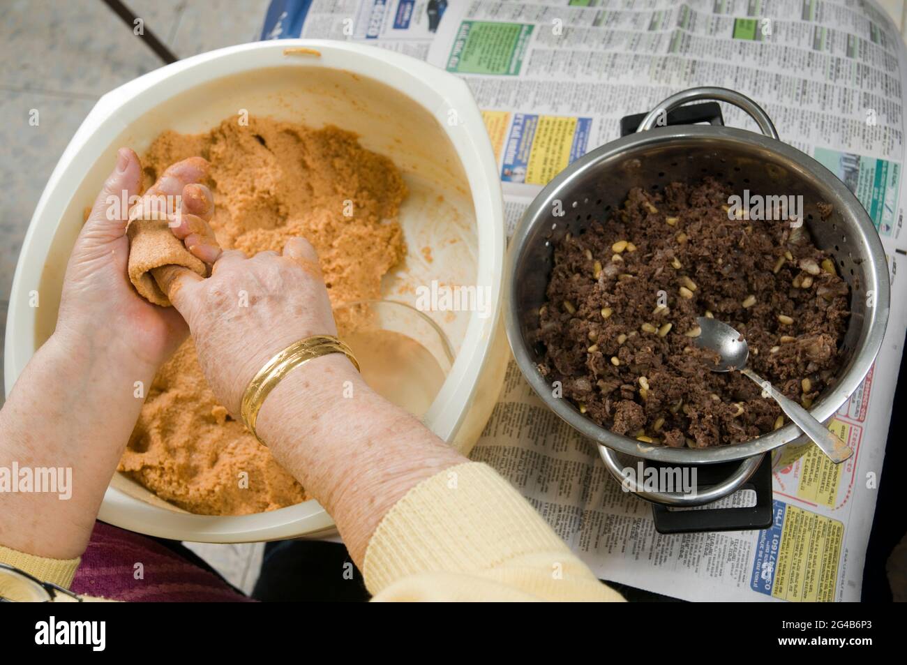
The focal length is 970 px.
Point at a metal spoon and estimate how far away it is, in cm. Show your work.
Location: (738, 362)
Endpoints: (697, 318), (845, 458)
Size in the image = sqrt((845 - 697)^2 + (458 - 318)^2) = 204 px
Real size: about 12.9 cm
Distance from the camera = focal length * real size / size in the image = 970 * 12.9 / 204 = 61.3 cm
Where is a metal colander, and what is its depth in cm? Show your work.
Location: (694, 164)
Endpoints: (513, 241), (886, 269)
Size in the image = sqrt((886 - 513)^2 + (269 - 241)^2) = 374 px
Real size: about 24.3 cm
Distance from the camera = focal length * real size / size in the image = 970 * 24.3 / 374 = 63.0 cm
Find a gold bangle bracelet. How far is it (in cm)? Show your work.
Location: (283, 369)
Endpoints: (239, 410), (334, 337)
Size in the image = sqrt((334 - 239)^2 + (410 - 337)^2) = 120 px
Real size: about 7.0 cm
Distance from the camera = focal length * real size / size in the image = 970 * 7.0 / 120 = 56.6 cm
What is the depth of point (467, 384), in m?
0.622
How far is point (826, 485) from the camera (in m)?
0.711
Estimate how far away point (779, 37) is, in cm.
82.7
